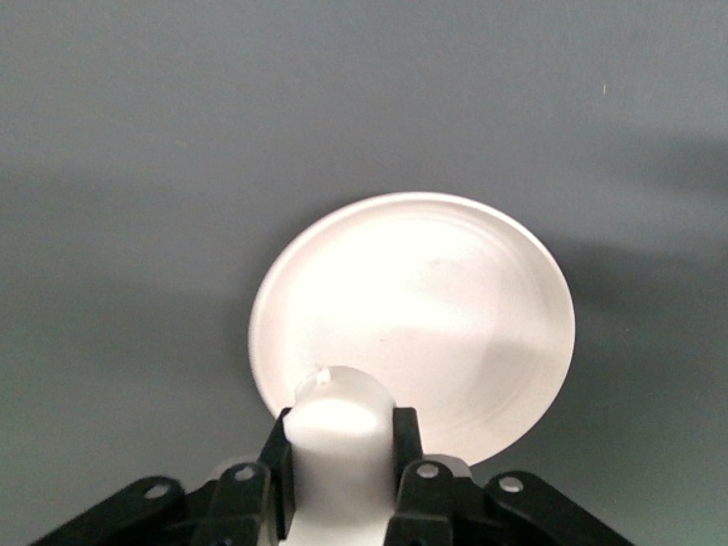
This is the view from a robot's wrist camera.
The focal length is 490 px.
Question: How far from the camera would you say the off-white bun seen at (338, 437) is?
Answer: About 138 mm.

Question: Distance of the plate seen at (428, 319) from the lens?
Answer: About 308 mm.

Question: Is the surface at (537, 20) at a shallower depth than the surface at (128, 266)?
Answer: Yes.

Question: the surface at (296, 513) vs the surface at (3, 187), which is further away
Answer: The surface at (3, 187).

Question: The surface at (625, 196) — depth?
Answer: About 287 mm.

Question: Give me the depth of the surface at (586, 15).
Answer: About 253 mm.

Question: Need depth of the surface at (180, 39) from the camera.
Answer: About 260 mm.

